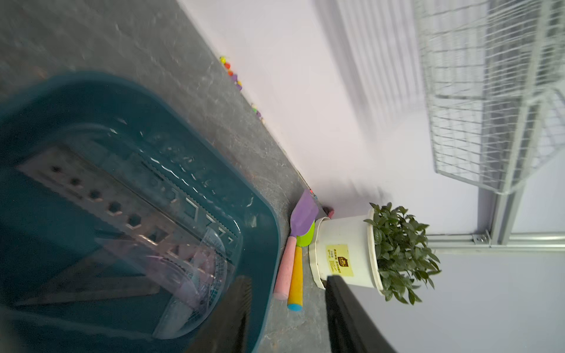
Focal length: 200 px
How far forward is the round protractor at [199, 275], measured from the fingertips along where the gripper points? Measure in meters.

approximately 0.088 meters

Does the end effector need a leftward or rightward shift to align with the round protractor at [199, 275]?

left

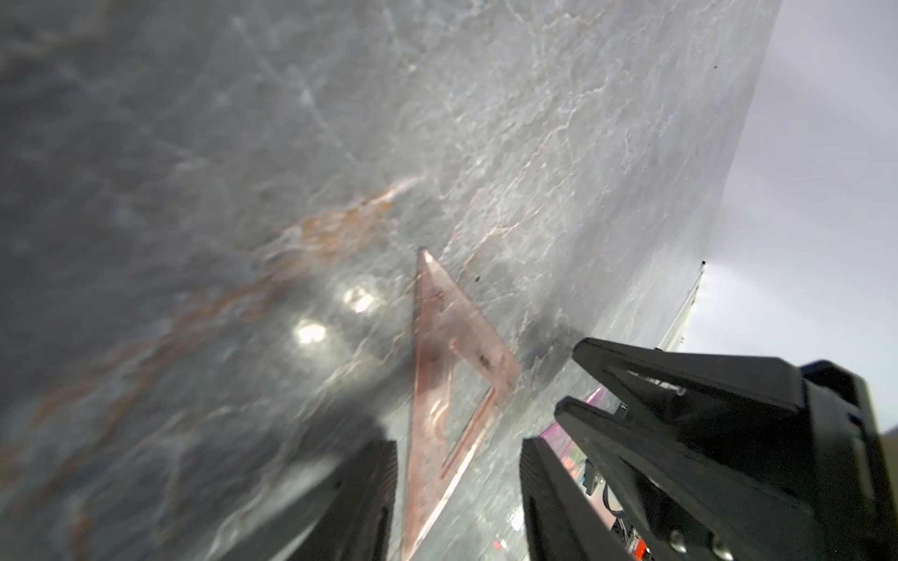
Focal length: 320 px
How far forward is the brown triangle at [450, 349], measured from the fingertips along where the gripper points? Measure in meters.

approximately 0.020 meters

